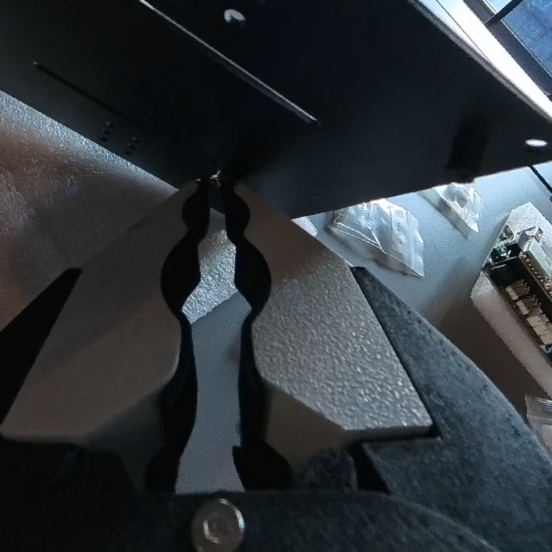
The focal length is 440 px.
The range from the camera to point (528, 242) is 26.6 centimetres.
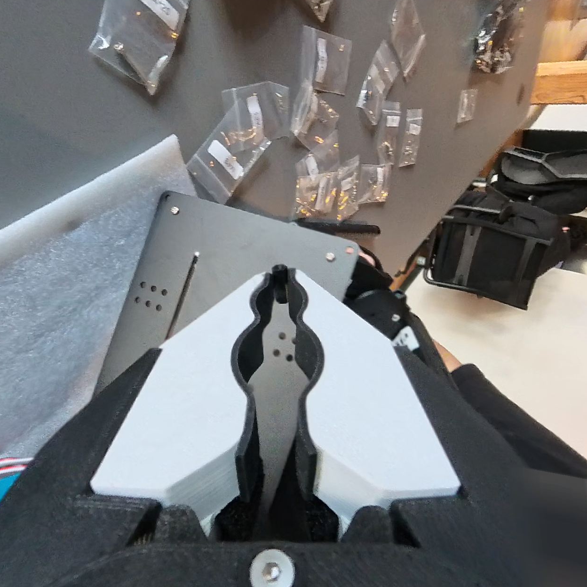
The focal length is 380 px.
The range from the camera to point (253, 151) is 28.9 centimetres.
